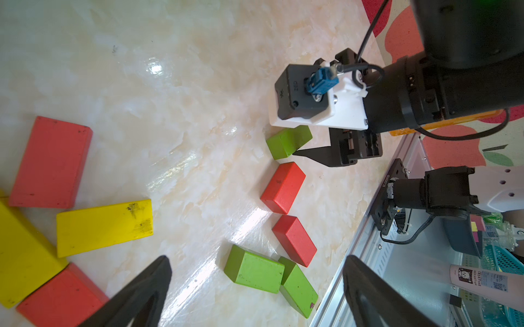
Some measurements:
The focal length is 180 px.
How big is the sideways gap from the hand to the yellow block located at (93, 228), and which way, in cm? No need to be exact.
13 cm to the left
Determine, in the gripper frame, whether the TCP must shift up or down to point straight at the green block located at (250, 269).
Down
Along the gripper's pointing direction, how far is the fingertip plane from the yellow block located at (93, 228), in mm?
41 mm
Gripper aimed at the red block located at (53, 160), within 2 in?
No
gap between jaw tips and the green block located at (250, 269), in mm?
115 mm
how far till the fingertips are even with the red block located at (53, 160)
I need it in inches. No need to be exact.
2 in
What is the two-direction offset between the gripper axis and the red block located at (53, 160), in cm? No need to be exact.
15 cm to the left, 3 cm up
